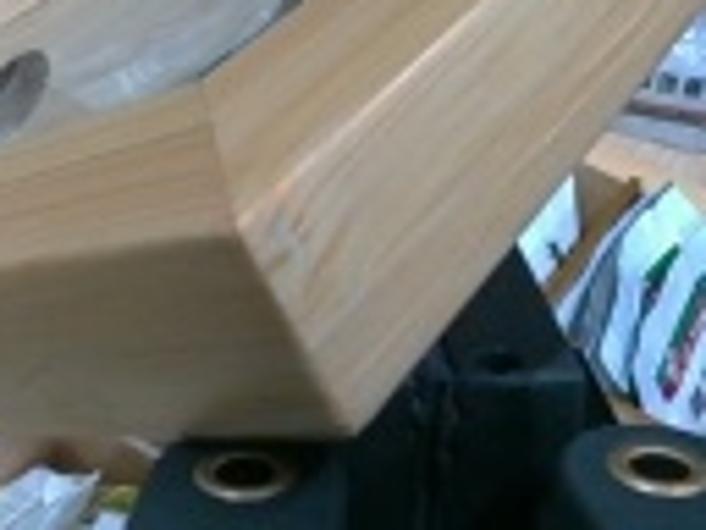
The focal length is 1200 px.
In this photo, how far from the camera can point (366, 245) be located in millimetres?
79

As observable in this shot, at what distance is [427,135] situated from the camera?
0.273ft

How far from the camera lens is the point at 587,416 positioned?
0.088m

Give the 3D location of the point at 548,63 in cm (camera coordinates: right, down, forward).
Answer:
(1.5, -1.6, 9.6)

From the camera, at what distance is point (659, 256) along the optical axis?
0.948ft

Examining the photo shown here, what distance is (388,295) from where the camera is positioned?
0.081m

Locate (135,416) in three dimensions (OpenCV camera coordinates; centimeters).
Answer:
(-1.6, 1.1, 8.8)

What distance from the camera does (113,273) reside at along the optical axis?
0.076 meters

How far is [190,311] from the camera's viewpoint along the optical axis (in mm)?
76

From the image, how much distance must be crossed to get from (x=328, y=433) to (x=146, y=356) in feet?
0.044

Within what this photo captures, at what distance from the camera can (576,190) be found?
31.7 centimetres

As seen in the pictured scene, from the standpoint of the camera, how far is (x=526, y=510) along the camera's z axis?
0.088m

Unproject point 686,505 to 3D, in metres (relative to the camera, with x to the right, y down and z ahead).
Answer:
(0.021, 0.015, 0.075)
